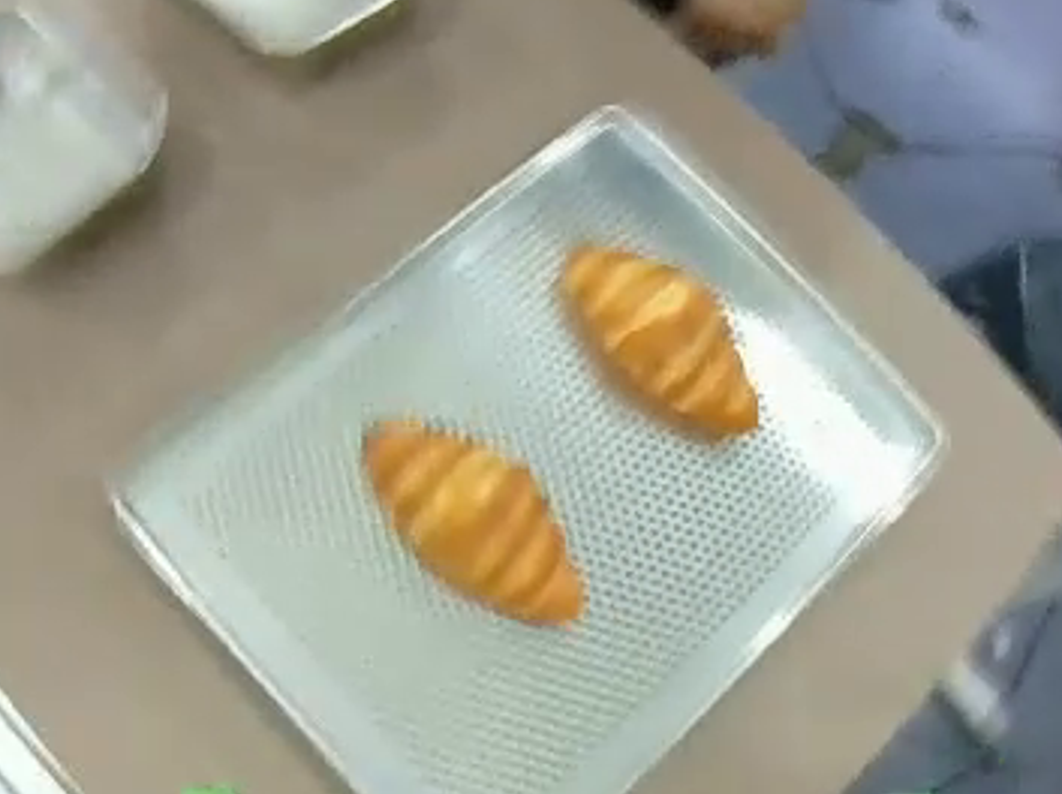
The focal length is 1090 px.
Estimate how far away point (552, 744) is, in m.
0.579
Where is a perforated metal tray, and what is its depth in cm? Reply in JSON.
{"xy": [488, 738], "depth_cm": 57.3}
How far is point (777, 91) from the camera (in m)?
1.805
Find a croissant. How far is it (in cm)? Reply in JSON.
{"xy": [461, 503], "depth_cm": 55.3}
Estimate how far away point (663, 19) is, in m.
0.856
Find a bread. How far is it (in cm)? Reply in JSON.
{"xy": [657, 326], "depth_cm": 60.1}
